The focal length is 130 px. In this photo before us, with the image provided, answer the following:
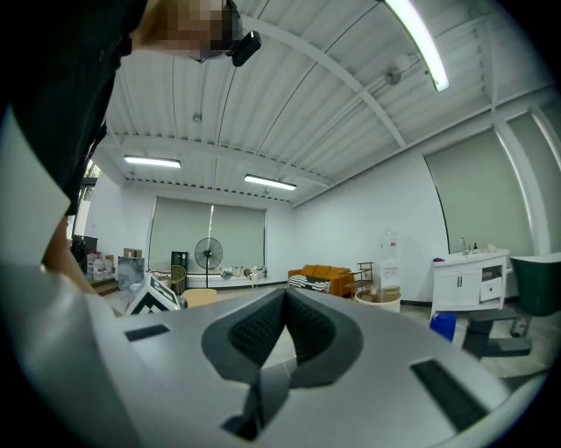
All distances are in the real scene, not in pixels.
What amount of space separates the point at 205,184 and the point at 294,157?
2.588 metres

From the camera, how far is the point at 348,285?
7.025 ft

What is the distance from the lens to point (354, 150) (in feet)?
7.285

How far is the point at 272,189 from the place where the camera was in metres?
3.936

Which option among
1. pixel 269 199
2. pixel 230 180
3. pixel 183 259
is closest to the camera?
pixel 183 259

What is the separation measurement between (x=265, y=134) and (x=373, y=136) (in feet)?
6.169

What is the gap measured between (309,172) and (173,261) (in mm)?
3841

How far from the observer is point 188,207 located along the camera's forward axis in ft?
11.324

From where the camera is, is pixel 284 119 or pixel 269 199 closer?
pixel 284 119

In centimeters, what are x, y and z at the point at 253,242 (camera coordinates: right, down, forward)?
(-98.6, 70.0, 432.9)

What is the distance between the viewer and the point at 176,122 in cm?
140.3

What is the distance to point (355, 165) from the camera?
8.630ft

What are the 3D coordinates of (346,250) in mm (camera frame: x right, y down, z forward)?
(1498, 681, 2915)

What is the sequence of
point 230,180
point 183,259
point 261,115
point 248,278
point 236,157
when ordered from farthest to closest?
point 248,278 > point 230,180 > point 183,259 > point 236,157 > point 261,115

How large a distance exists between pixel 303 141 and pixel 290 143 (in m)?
0.234

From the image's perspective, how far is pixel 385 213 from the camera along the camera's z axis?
2213mm

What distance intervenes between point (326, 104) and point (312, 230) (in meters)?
3.264

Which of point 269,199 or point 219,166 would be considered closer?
point 219,166

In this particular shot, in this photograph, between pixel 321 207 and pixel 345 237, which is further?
pixel 321 207

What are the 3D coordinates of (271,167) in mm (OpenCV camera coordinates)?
(-240, -1096, 2536)

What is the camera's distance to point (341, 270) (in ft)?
8.997

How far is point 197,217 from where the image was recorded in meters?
3.546

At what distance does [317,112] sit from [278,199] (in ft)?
11.045
